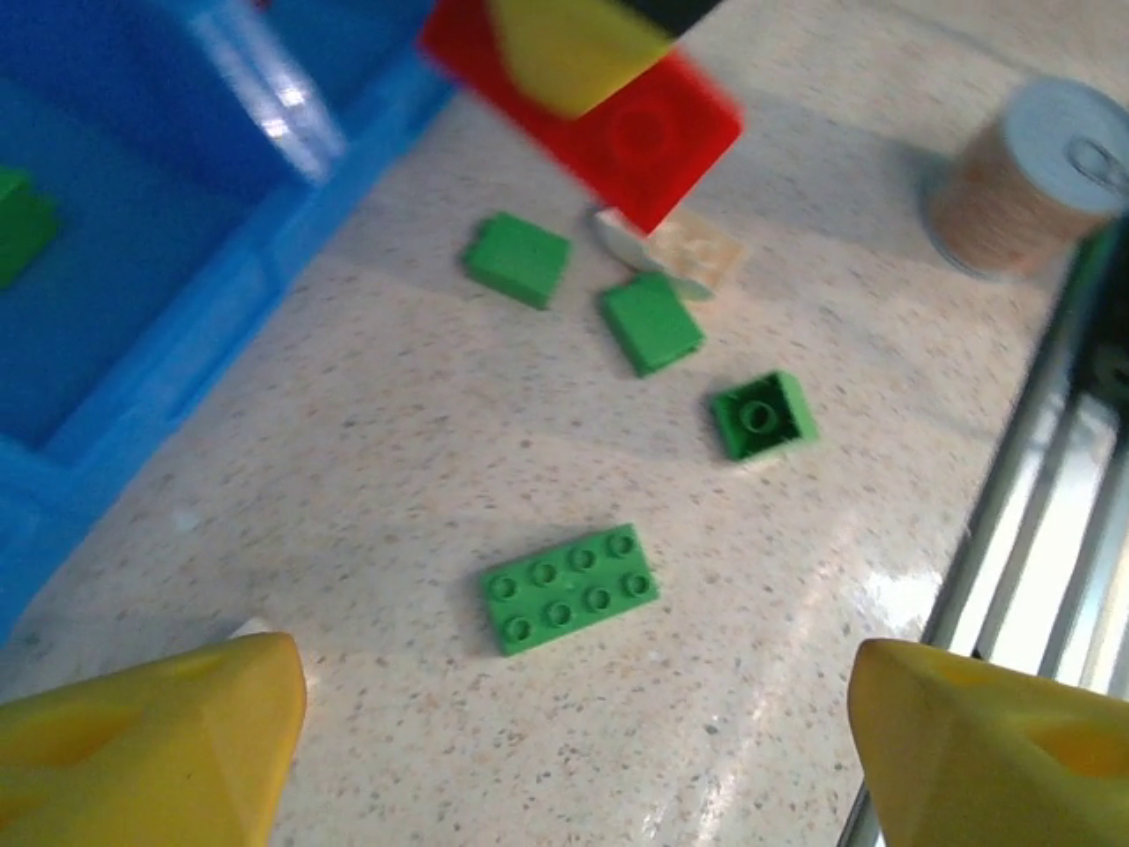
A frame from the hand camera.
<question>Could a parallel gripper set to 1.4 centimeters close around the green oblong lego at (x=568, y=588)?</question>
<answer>No.</answer>
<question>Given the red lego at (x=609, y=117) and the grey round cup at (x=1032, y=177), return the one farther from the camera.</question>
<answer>The grey round cup.</answer>
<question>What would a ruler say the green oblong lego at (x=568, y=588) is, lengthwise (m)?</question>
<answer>0.063 meters.</answer>
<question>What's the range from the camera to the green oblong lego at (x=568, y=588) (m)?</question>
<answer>0.261 meters.</answer>
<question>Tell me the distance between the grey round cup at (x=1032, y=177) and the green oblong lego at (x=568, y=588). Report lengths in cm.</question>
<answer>27.4 centimeters.</answer>
